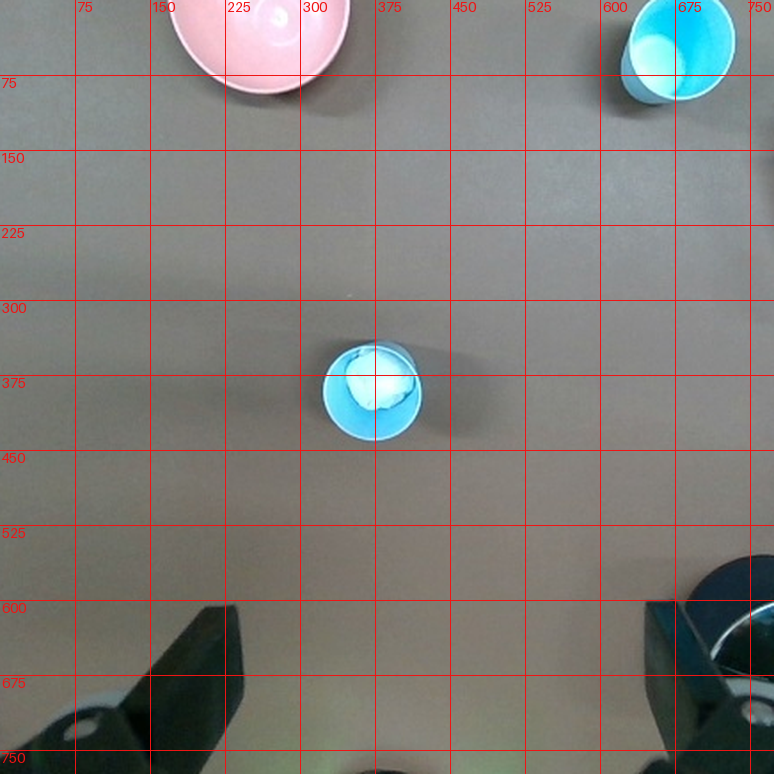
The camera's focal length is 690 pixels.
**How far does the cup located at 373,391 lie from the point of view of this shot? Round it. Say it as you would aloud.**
twenty-four inches

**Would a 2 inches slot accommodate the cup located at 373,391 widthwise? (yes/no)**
no

